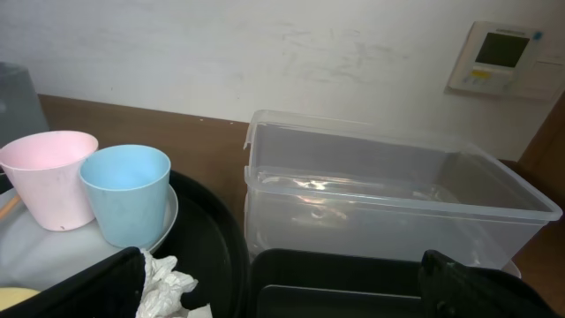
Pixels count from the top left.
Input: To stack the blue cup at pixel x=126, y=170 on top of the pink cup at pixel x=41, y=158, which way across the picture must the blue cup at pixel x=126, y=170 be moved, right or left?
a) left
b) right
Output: a
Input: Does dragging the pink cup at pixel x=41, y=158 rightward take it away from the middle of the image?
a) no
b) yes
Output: a
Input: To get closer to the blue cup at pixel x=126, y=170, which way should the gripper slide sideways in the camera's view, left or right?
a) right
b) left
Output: b
